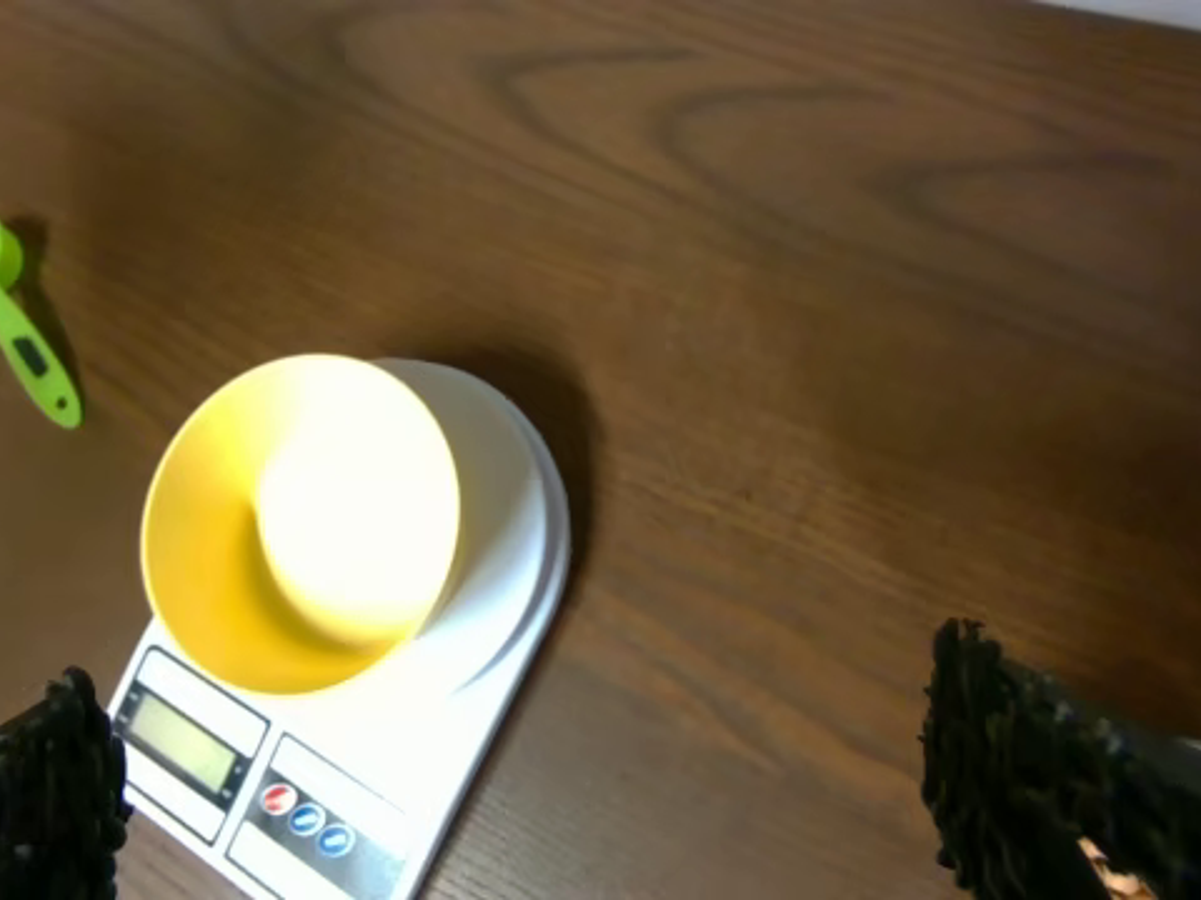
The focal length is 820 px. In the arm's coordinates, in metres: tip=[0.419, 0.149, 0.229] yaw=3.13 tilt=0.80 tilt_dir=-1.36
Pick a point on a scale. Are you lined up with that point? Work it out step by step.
Scale: pixel (301, 786)
Spot straight below the gripper: (634, 740)
Offset right in the image ≈ -0.127 m
Offset up in the image ≈ -0.018 m
Image right, in the arm's axes = (cos(yaw), sin(yaw)) = (cos(3.13), sin(3.13)) = (-1.000, 0.012)
Image up, in the arm's axes = (-sin(yaw), cos(yaw)) = (-0.012, -1.000)
Move = offset right × image right + offset up × image up = -0.127 × (-1.000, 0.012) + (-0.018) × (-0.012, -1.000) = (0.127, 0.016) m
Goal = tip + move = (0.419, 0.149) + (0.127, 0.016) = (0.546, 0.165) m
Length of the move = √(0.127² + 0.016²) = 0.128 m
Lined up (within 0.02 m)? 0.128 ≥ 0.02, so no
